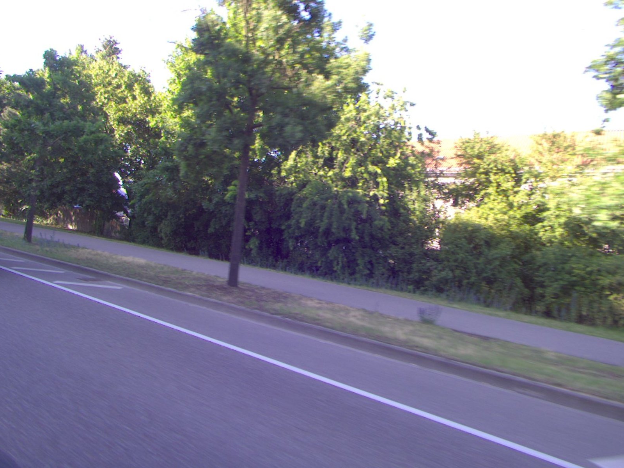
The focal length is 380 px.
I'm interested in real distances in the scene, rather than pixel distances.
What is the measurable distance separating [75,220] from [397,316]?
35.3 metres

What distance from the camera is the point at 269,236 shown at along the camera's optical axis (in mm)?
19972

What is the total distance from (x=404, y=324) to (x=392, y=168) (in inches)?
460

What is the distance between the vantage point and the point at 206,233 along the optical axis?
21949mm

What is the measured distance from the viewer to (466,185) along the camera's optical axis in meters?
18.0

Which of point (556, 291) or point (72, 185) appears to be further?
point (72, 185)

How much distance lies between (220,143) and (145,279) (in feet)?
11.9

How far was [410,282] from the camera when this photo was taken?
15551mm

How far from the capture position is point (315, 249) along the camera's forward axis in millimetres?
17733

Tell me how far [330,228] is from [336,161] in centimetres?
282

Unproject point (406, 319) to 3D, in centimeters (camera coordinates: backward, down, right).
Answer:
(-859, 187, 215)

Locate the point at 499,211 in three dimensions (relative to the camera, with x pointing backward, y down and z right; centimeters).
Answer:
(-1503, -87, 743)

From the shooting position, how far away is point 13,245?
12.7 metres

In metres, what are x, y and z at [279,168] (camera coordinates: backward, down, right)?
(-18.02, -2.94, -1.48)

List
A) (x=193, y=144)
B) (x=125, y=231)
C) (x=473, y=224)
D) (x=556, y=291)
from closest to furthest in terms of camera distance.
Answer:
(x=193, y=144) < (x=556, y=291) < (x=473, y=224) < (x=125, y=231)

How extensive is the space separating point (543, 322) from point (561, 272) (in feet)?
8.77

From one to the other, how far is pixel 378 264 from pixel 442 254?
8.65 feet

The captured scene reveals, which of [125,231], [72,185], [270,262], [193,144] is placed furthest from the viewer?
[125,231]

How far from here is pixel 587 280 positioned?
12145 mm

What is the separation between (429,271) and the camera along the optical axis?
15.2 meters

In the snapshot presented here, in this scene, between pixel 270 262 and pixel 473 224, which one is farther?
pixel 270 262

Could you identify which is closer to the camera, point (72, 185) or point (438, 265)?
point (438, 265)

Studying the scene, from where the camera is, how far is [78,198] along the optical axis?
72.9ft
